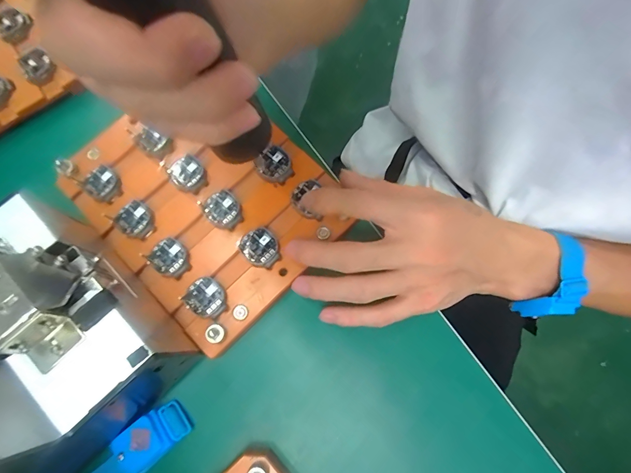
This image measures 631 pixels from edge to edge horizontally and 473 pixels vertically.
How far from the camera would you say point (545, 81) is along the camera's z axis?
0.230 metres

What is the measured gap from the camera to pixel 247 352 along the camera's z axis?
278mm

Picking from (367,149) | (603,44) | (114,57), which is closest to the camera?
(114,57)

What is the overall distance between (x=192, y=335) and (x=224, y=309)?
0.089 feet

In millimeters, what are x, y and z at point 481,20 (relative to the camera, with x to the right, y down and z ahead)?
(109, -141, 241)

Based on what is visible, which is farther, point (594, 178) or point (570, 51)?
point (594, 178)

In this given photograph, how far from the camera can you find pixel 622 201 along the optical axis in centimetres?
22.3

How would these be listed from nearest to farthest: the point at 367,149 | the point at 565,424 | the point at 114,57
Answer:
the point at 114,57 < the point at 367,149 < the point at 565,424

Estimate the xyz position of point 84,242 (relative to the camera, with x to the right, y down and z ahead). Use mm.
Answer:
(-163, 5, 258)

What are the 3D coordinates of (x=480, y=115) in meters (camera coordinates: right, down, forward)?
(0.129, -0.094, 0.284)

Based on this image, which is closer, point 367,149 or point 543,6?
point 543,6

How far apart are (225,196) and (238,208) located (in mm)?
14

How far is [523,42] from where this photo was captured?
0.747 ft

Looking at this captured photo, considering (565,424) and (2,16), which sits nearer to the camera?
(2,16)

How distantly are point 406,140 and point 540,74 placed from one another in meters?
0.211

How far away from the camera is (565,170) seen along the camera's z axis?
0.814ft

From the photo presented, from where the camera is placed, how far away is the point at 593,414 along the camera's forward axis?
0.922 m

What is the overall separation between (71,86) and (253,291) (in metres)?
0.232

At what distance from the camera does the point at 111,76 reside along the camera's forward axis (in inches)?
4.64

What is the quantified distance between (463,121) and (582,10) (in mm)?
109

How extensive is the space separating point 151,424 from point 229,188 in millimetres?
165

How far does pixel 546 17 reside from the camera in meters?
0.210

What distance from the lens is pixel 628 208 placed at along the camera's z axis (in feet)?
0.726
